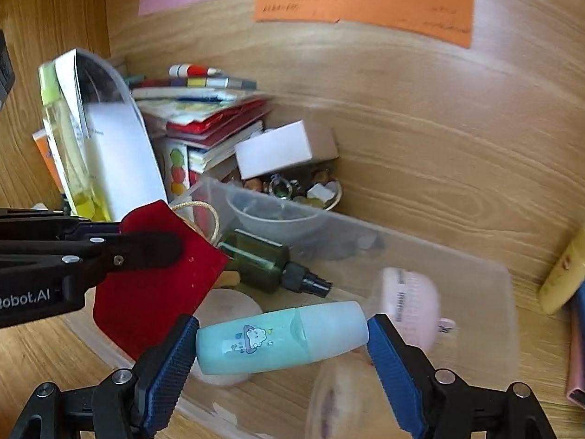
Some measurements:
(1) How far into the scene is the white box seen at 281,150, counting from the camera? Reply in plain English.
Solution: The z-distance from the camera to the white box seen at 281,150 is 22.7 cm.
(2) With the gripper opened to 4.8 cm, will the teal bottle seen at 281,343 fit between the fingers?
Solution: Yes.
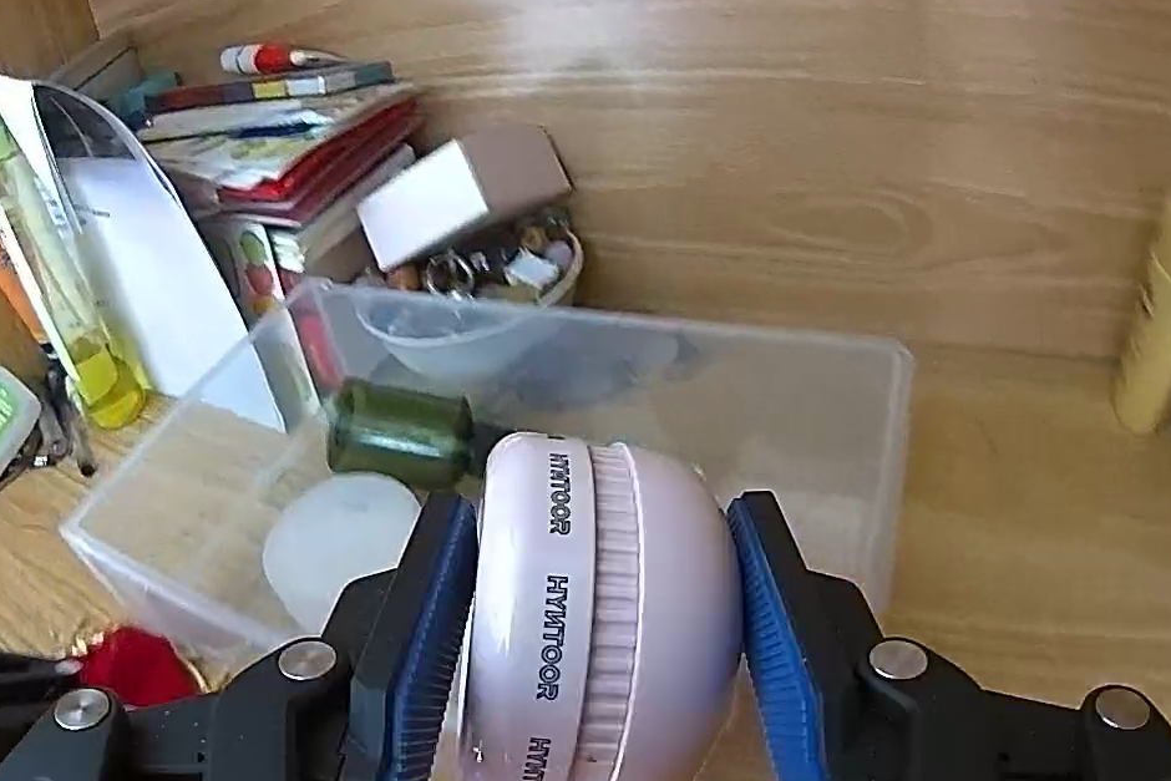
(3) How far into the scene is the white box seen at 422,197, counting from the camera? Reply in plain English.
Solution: The z-distance from the camera to the white box seen at 422,197 is 32.5 cm.
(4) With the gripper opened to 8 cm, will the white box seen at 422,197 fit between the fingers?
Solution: Yes.
